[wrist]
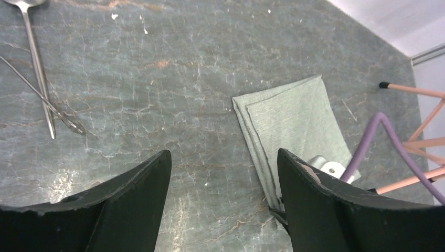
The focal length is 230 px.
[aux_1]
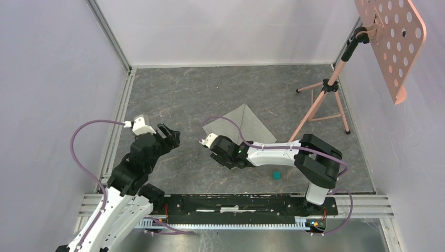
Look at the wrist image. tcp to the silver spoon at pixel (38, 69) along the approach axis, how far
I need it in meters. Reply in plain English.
About 0.152 m along the axis.
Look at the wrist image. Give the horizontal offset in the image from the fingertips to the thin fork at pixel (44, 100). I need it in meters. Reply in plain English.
Best guess: 0.213 m left.
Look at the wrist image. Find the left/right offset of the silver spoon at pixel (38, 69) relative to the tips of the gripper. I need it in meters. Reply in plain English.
About 0.229 m left.
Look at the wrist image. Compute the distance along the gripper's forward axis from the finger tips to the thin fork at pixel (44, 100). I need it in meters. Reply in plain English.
0.115 m along the approach axis.
